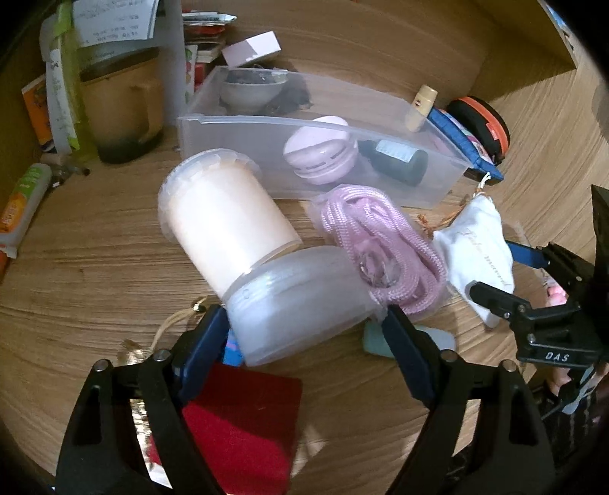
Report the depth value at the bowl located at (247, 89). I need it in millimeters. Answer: The bowl located at (247, 89) sits about 232 mm away.
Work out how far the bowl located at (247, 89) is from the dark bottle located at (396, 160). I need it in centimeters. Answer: Approximately 19.7 cm.
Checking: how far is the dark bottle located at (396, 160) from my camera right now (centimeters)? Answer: 17.0 cm.
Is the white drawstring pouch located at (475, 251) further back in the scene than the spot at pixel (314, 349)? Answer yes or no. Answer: Yes.
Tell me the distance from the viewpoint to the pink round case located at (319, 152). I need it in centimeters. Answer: It's roughly 15.6 cm from the lens.
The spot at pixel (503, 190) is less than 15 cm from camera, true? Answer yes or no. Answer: No.
